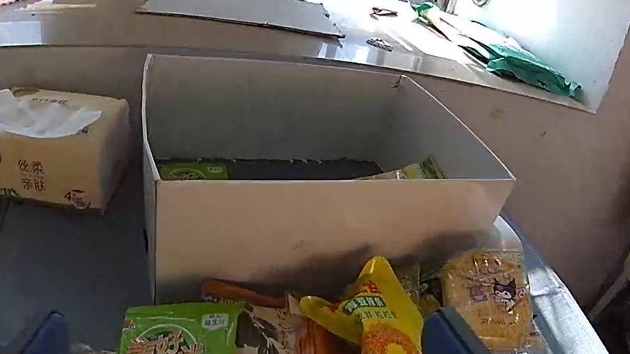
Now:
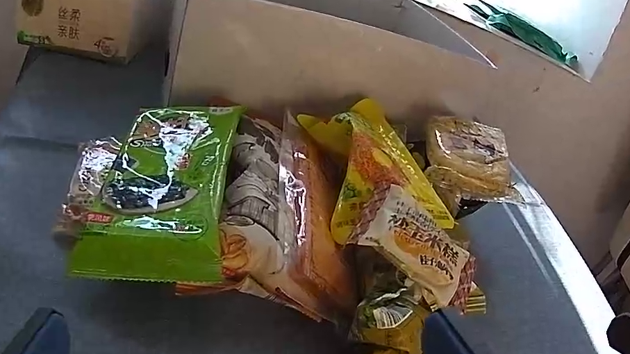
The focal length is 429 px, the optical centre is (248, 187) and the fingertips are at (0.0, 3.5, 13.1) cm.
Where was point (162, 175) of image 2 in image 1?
out of view
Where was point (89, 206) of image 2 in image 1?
out of view
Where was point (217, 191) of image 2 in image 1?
out of view
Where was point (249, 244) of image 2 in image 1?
out of view
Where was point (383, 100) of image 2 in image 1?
[391, 244]
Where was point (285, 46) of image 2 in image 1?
[277, 221]
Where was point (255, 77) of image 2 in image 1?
[247, 254]
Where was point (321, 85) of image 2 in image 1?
[323, 249]
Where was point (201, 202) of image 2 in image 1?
out of view
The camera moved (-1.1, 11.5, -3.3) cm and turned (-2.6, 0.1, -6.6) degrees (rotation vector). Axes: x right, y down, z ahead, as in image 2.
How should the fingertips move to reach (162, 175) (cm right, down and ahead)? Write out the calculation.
Match in image 1: out of view, so can't triangulate
Depth ≈ 23.5 cm
Right of the camera = (x - centre x) · depth / focal length = (162 - 248) · 23.5 / 429 = -4.7 cm
Down from the camera = (y - centre y) · depth / focal length = (175 - 187) · 23.5 / 429 = -0.7 cm
Offset = (right, down, depth) - fingertips = (-4.7, -0.7, 23.5) - (0.0, 3.5, 13.1) = (-4.7, -4.2, 10.4) cm
Between the fingers? no
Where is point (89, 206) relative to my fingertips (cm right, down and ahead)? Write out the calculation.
Match in image 1: out of view, so can't triangulate
Depth ≈ 23.6 cm
Right of the camera ≈ -9.2 cm
Down from the camera ≈ 1.1 cm
Offset = (right, down, depth) - fingertips = (-9.2, 1.1, 23.6) - (0.0, 3.5, 13.1) = (-9.2, -2.4, 10.5) cm
Between the fingers? no
